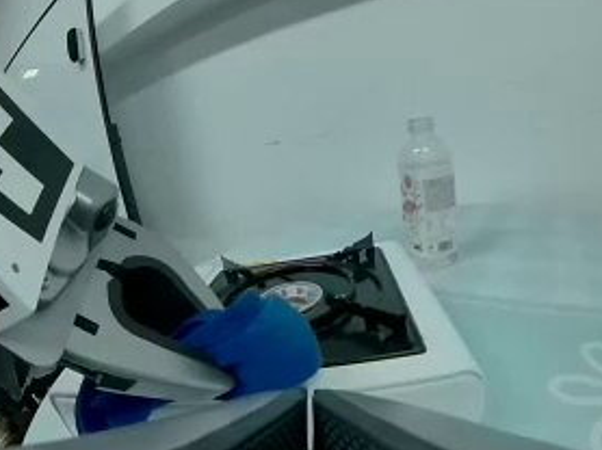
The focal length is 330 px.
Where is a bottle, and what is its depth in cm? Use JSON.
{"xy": [425, 159], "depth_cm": 45.8}
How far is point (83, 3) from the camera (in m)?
0.81
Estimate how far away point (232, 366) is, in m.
0.17
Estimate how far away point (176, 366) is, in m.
0.15
